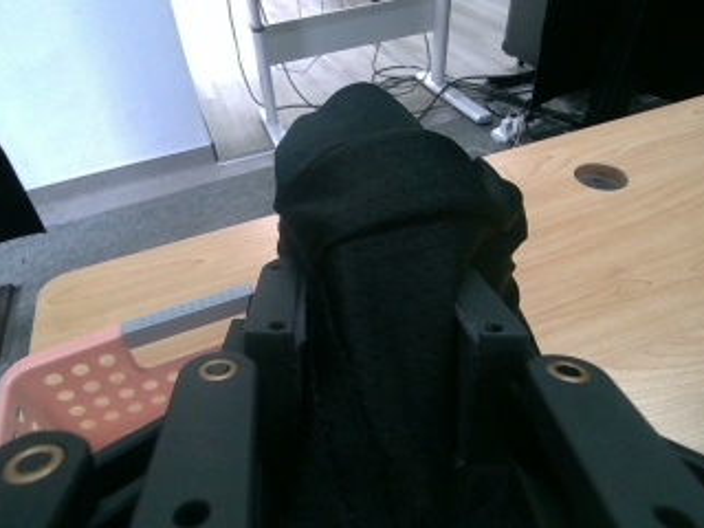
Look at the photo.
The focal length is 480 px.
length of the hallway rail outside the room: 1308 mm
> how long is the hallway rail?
the hallway rail is 1308 mm long.
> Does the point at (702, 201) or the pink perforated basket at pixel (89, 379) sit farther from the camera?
the point at (702, 201)
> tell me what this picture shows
a black gripper is holding a bunched-up dark cloth over a light wood desk, with a pink basket with a grey handle on the left and cables on the floor behind.
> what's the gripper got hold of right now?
a piece of dark fabric
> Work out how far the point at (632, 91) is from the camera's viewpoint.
roughly 158.5 cm
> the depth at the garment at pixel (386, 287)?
roughly 8.7 cm
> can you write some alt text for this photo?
a black robot gripper holds dark cloth above a wooden desk with a pink basket beside it.
